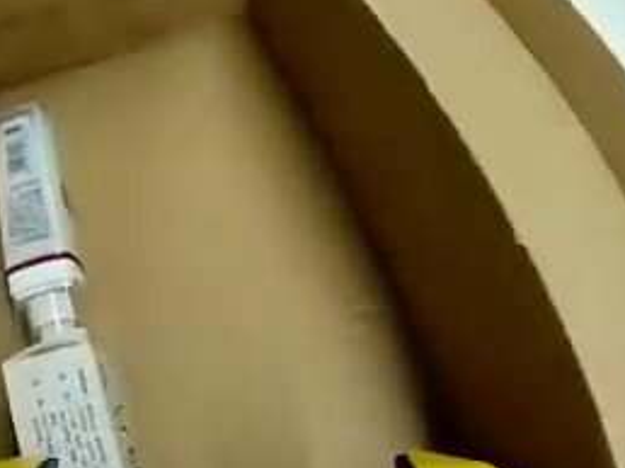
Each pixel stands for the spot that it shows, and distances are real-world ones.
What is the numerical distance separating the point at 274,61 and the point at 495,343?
0.173m

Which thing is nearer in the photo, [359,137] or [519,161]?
[519,161]

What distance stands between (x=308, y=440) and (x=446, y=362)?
0.190 ft

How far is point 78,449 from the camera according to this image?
11.5cm

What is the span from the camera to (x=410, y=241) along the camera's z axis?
0.595 ft

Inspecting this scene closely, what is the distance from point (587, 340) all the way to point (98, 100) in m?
0.229

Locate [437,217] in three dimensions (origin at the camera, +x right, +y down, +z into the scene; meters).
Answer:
(0.041, -0.005, 0.162)

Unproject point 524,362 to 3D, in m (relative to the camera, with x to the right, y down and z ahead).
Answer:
(0.062, 0.036, 0.135)

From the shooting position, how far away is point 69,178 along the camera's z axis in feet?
0.688

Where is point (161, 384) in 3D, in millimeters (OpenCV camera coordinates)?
(-56, 57, 179)

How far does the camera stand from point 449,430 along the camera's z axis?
0.182 meters

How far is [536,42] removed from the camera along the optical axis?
256 millimetres

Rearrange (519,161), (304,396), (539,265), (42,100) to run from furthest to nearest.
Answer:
(42,100) → (304,396) → (519,161) → (539,265)

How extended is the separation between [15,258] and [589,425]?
194 mm

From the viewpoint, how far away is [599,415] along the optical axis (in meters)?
0.111

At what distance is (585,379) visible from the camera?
0.114 m

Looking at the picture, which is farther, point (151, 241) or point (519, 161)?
point (151, 241)

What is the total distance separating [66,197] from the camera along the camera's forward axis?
205mm

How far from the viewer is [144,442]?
169 mm

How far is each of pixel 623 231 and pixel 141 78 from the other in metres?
0.241

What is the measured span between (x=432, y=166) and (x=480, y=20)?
12.9 centimetres

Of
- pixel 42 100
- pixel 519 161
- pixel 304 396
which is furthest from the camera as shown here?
pixel 42 100

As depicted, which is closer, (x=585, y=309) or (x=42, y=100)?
(x=585, y=309)
